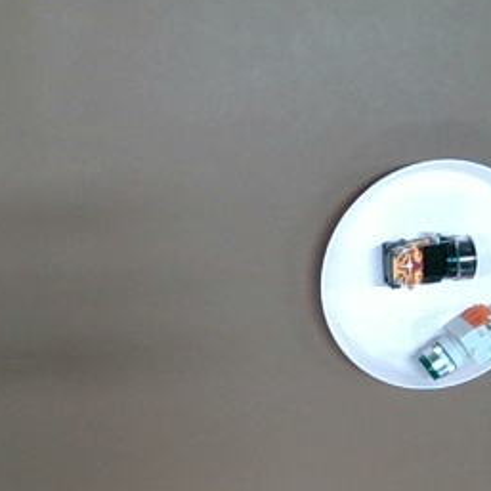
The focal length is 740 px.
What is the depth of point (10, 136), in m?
0.551
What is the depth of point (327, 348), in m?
0.616
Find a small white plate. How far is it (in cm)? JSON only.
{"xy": [381, 325], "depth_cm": 60.8}
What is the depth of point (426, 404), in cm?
63.6
